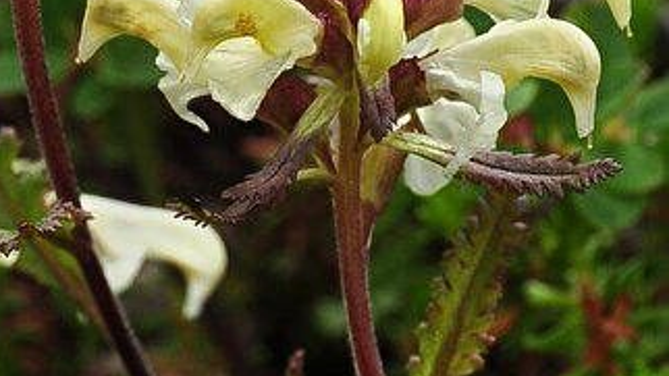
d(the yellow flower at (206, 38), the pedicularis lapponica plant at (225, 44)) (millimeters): 6
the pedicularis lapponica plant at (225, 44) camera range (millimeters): 201
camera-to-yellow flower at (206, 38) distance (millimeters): 196
